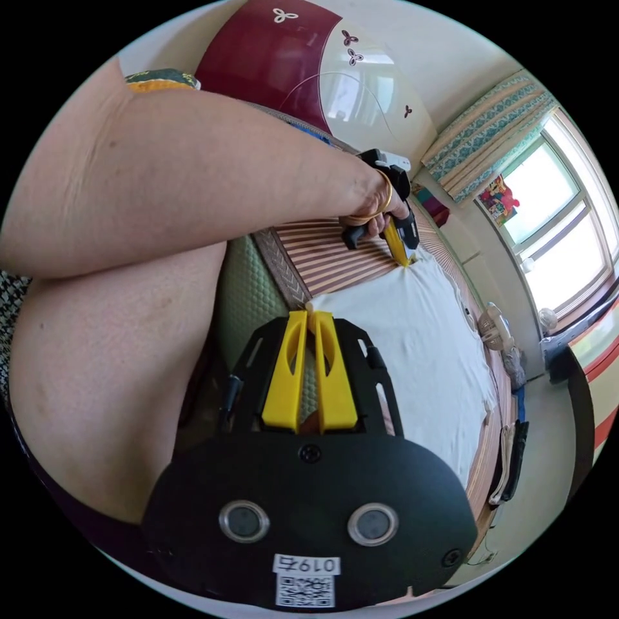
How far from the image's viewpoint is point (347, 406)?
64mm

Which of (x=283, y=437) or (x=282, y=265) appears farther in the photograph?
(x=282, y=265)

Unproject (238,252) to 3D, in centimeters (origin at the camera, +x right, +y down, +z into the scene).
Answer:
(-9.7, -8.5, 22.2)

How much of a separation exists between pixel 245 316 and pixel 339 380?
176mm

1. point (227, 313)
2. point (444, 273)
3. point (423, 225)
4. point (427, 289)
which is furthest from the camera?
point (423, 225)

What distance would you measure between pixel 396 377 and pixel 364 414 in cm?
23.8

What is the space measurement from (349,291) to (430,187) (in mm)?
2083

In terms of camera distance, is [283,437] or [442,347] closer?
[283,437]

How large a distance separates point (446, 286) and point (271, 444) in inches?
29.86

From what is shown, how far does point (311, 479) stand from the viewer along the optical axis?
38 millimetres

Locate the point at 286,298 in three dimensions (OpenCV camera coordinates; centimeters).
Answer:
(-3.1, -2.2, 22.1)

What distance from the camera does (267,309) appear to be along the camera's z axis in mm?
214

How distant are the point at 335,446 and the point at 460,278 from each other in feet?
4.682

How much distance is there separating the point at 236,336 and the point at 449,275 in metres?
0.813

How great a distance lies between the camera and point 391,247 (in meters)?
0.361

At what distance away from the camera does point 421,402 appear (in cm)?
27.2

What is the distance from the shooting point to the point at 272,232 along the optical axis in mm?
244

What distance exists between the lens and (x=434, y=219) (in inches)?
57.78

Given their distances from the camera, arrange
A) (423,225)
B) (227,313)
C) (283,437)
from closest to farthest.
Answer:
1. (283,437)
2. (227,313)
3. (423,225)

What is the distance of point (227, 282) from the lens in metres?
0.228

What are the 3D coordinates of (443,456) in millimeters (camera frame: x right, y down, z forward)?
(282, 299, 252)

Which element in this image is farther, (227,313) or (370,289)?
(370,289)

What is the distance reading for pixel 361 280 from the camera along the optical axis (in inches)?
11.93
